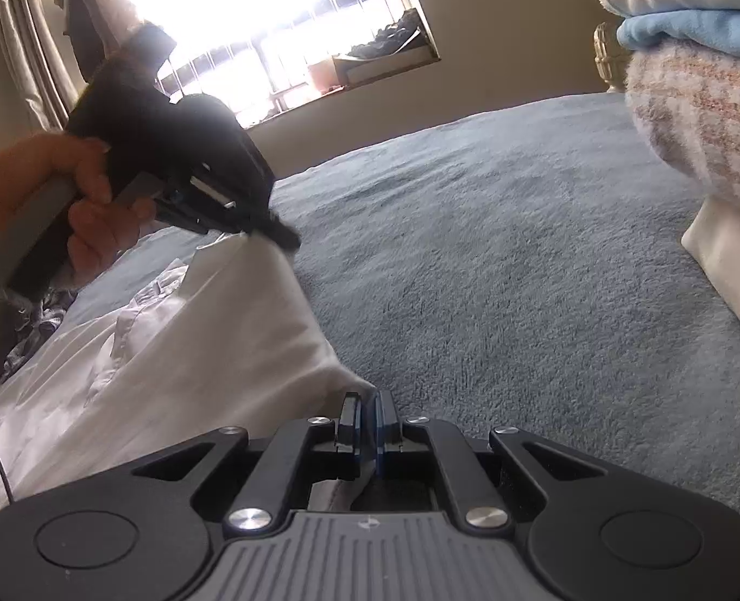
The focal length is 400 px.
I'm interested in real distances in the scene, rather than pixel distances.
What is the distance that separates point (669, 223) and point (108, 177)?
31.4 centimetres

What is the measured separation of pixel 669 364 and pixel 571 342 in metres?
0.042

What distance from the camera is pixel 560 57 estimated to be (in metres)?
1.012

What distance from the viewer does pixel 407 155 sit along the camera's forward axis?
0.509 metres

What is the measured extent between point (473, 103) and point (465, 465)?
1.324m

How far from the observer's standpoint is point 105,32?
4.326ft

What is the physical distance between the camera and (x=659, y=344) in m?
0.126

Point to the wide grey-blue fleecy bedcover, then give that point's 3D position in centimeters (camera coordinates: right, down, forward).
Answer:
[508,270], at (7.3, -1.6, 20.5)

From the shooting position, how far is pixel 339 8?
1.643m

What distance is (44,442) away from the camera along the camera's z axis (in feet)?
0.731

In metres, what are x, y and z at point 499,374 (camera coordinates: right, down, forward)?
(0.049, 0.028, 0.148)

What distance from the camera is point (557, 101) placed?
1.741 ft

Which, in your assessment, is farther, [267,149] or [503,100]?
[267,149]

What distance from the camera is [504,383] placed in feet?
0.470

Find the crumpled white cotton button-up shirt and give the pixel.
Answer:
(118, 367)

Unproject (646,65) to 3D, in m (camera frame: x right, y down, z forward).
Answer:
(0.123, -0.105, 0.126)

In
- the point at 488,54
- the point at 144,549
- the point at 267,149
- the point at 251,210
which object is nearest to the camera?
the point at 144,549

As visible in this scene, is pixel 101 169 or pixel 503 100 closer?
pixel 101 169

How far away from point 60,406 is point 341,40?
79.86 inches
